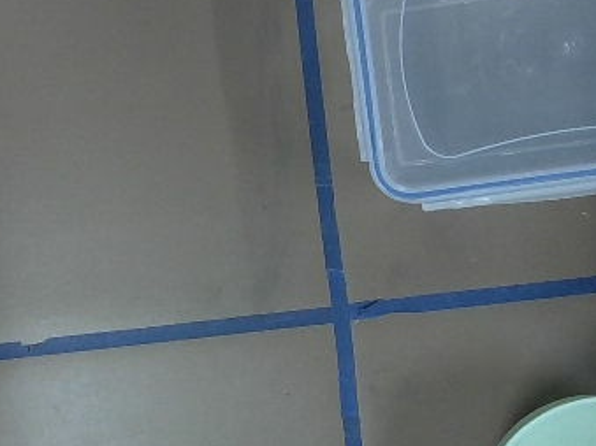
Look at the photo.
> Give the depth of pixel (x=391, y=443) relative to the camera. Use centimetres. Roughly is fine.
48 centimetres
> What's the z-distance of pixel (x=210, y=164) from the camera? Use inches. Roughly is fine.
19 inches
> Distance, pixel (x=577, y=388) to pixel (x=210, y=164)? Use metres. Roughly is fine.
0.26 metres
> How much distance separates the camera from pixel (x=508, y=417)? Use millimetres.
483 millimetres
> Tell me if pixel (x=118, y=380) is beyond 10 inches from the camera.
Yes
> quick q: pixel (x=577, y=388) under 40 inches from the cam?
Yes
